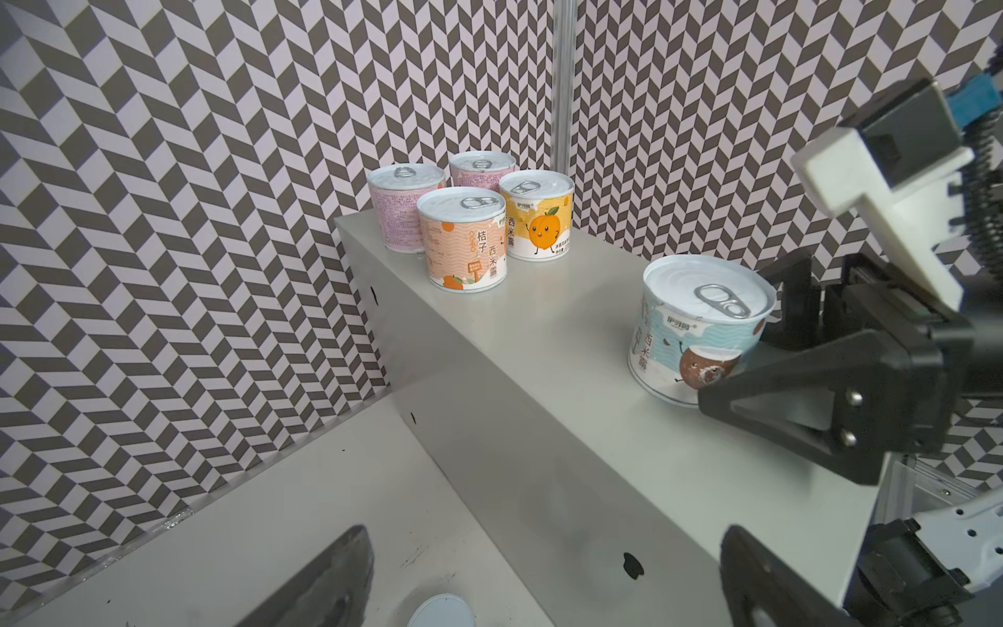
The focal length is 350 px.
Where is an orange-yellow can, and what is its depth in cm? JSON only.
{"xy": [461, 214], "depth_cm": 28.7}
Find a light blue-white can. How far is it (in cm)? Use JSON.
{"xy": [708, 301], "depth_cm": 19.2}
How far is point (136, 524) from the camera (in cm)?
49.6
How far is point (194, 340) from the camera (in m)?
0.462
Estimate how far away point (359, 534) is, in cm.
8.7
